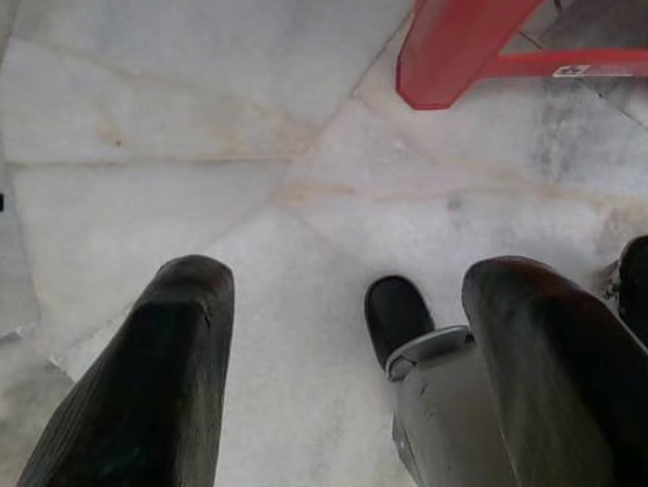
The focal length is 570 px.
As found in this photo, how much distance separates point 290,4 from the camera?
0.642m

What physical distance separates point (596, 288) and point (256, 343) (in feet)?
1.266

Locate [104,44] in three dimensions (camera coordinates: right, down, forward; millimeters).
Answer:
(-251, -227, 650)

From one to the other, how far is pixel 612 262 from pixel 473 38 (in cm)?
33.1

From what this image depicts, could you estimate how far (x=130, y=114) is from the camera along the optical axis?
64.8cm

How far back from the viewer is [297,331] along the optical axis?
642 millimetres

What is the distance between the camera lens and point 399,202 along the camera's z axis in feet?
2.096

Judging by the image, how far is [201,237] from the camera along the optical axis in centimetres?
64.6

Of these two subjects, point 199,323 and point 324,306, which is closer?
point 199,323

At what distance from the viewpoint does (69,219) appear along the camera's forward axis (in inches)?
25.54

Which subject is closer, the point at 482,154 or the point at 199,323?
the point at 199,323

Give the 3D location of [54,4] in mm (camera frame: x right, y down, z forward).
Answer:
(-310, -275, 652)

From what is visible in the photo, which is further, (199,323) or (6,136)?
(6,136)

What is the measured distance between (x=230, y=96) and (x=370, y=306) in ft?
0.934

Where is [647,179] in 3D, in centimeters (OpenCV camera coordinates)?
(35.9, -7.1, 63.0)

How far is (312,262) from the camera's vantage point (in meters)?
0.642

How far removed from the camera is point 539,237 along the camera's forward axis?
25.01 inches

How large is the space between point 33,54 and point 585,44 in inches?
24.58

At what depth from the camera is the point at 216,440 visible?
86 mm

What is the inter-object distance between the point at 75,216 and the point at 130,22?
0.757ft

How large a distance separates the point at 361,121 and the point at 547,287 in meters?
0.577
